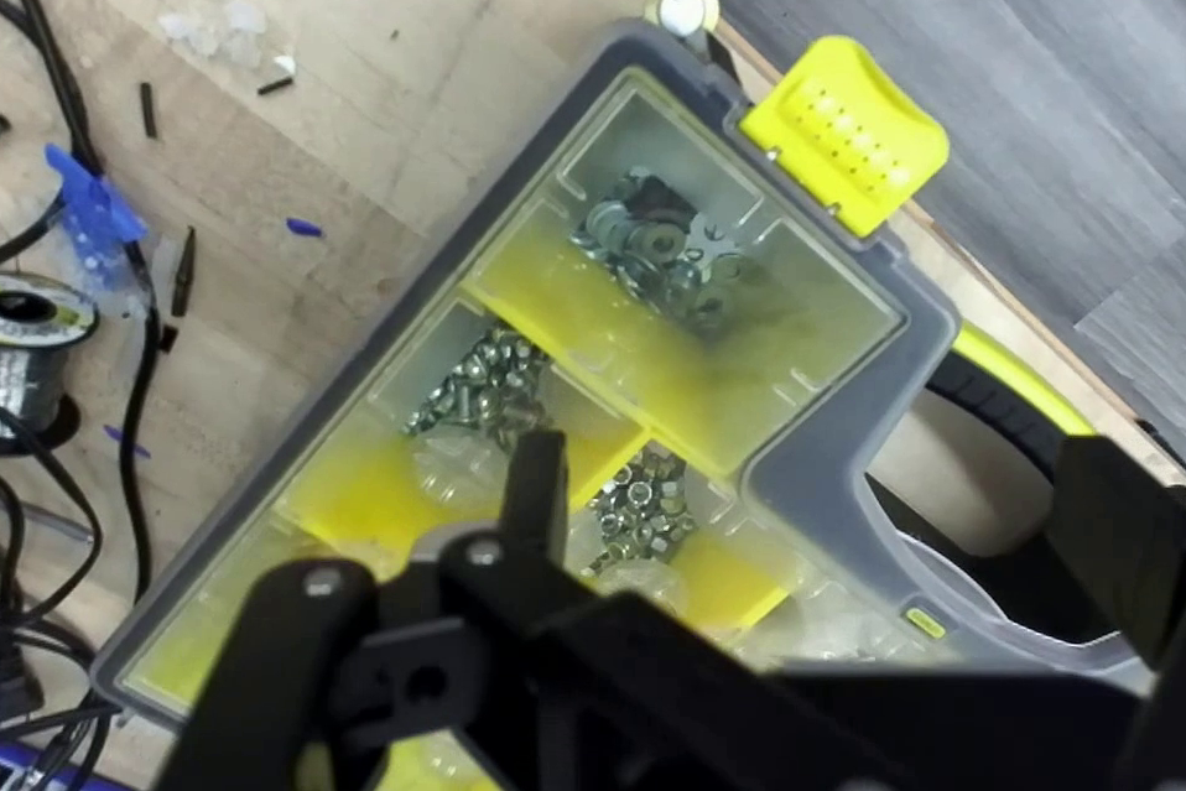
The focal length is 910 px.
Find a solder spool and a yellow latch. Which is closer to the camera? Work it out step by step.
Solder spool: pixel (11, 358), depth ~ 34.7 cm
Yellow latch: pixel (848, 134), depth ~ 23.9 cm
Depths: 23.9 < 34.7
Answer: yellow latch
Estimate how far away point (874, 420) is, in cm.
28.3
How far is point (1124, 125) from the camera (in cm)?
130.9
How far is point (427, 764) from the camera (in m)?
0.365
